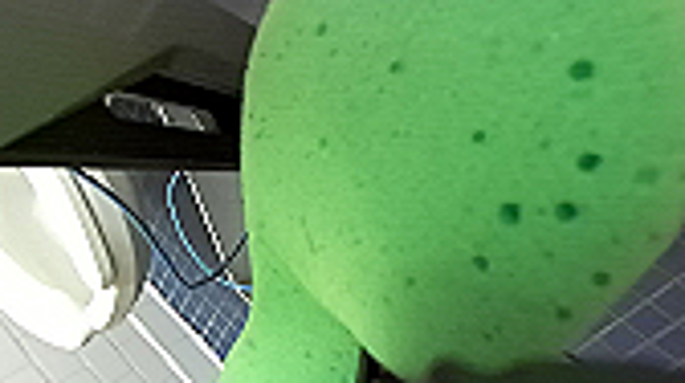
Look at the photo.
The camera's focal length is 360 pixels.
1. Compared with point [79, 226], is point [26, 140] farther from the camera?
no
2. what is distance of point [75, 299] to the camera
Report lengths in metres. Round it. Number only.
0.59
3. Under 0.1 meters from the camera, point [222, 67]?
no
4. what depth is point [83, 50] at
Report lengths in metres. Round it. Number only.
0.11
